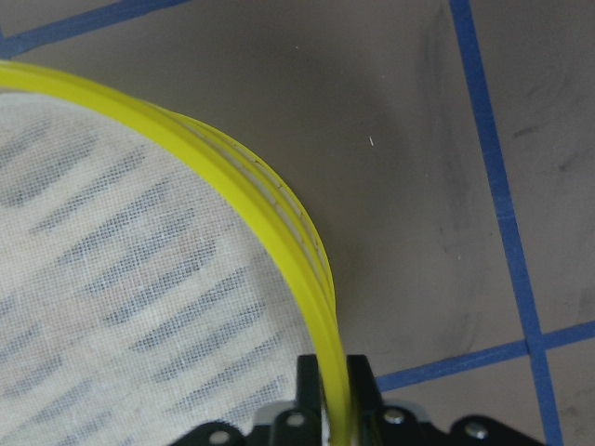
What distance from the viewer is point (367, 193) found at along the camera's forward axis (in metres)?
0.23

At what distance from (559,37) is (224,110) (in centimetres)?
18.0

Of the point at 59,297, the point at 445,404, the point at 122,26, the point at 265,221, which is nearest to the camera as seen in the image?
the point at 265,221

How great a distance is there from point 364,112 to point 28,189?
0.521 ft

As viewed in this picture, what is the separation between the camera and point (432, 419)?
25.3 cm

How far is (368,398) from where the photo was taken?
0.413 ft

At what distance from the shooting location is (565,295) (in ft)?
0.79

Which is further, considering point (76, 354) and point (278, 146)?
point (278, 146)

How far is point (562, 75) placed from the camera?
0.742 feet

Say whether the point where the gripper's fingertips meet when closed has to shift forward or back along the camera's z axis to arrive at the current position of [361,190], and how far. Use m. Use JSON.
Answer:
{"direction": "forward", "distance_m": 0.076}

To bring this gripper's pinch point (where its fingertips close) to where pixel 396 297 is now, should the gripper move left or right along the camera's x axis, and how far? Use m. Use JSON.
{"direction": "right", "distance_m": 0.042}

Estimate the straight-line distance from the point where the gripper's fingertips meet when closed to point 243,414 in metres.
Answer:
0.04

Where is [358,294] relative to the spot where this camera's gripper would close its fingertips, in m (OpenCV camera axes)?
(0.020, -0.018, 0.083)

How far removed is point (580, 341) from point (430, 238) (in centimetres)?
10.7

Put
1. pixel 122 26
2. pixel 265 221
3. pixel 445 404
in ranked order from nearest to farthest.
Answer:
pixel 265 221 < pixel 122 26 < pixel 445 404

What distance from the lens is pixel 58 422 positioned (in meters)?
0.16

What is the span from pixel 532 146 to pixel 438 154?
0.166 feet

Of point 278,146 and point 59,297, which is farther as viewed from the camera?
point 278,146

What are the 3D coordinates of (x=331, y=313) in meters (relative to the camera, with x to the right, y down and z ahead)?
(0.008, 0.027, 0.123)

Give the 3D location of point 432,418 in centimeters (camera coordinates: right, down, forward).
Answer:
(7.6, 11.7, 25.3)

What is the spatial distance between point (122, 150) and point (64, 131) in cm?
2.0

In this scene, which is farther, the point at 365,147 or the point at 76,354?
the point at 365,147

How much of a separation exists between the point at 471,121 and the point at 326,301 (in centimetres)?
15.4

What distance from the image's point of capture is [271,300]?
153 mm

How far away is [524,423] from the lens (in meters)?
0.25

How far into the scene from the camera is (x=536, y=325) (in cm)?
24.4

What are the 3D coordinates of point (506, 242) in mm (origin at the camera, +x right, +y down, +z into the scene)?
(113, 12, 238)
